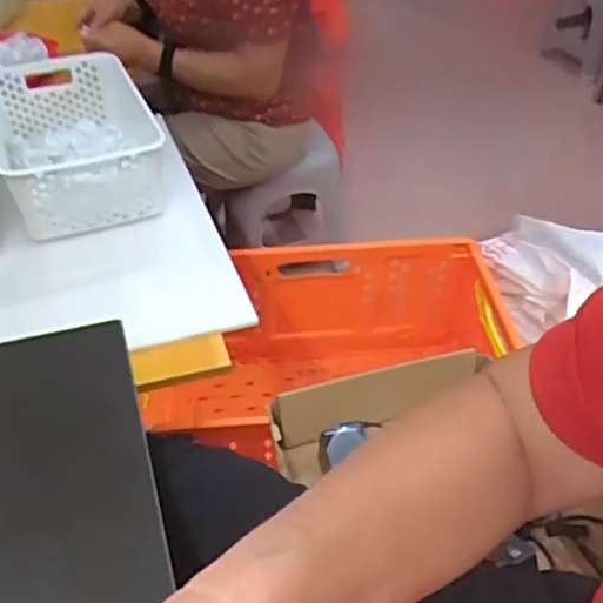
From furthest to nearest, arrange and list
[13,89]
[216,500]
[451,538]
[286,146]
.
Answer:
[286,146]
[13,89]
[216,500]
[451,538]

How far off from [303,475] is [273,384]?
1.830ft

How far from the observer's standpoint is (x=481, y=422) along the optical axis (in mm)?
305

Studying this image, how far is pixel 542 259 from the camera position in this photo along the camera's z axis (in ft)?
4.111

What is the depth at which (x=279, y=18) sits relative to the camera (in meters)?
1.082

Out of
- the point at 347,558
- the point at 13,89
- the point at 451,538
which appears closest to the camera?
the point at 347,558

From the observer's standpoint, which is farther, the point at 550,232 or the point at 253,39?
the point at 550,232

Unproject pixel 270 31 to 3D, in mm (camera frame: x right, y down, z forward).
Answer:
(-50, -436, 1123)

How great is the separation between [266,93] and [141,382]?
762 mm

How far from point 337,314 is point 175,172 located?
56.5 centimetres

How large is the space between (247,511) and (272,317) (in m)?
1.004

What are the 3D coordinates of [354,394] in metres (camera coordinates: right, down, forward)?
(0.065, 0.113, 0.826)

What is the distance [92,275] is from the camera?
2.747 feet

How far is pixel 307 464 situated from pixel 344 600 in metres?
0.623

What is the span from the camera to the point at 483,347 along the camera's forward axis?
1436mm

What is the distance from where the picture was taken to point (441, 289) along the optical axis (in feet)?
4.451

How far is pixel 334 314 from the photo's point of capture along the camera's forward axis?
1410mm

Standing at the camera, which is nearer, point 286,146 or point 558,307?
point 558,307

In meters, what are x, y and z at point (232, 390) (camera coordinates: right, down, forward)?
(-0.139, 0.180, 1.355)

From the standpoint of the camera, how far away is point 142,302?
847 millimetres

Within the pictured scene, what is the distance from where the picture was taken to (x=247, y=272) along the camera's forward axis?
4.185 ft

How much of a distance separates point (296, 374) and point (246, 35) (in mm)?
668

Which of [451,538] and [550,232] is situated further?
[550,232]
